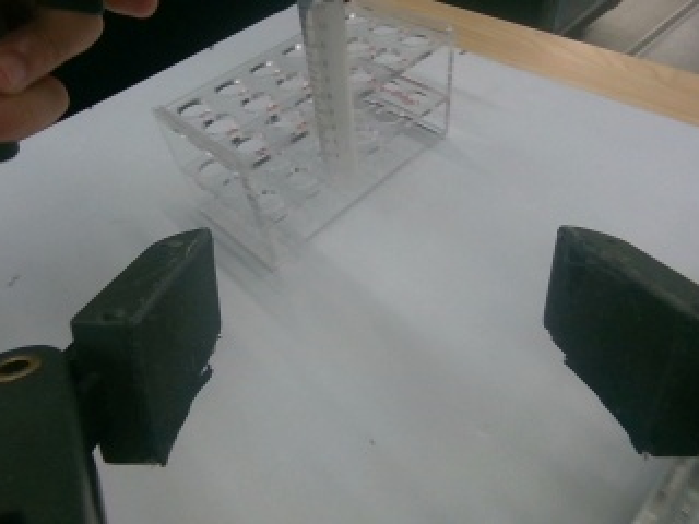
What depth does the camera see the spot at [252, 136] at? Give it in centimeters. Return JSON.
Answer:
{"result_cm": 22.6}
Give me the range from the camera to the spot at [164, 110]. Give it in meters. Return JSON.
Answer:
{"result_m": 0.244}
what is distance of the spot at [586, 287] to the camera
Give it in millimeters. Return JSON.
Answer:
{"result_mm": 90}
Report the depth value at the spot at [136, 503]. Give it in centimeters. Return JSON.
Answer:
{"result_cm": 19.2}
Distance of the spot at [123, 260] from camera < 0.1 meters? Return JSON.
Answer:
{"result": false}
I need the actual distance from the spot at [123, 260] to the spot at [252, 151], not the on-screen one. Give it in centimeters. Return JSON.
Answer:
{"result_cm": 11.9}
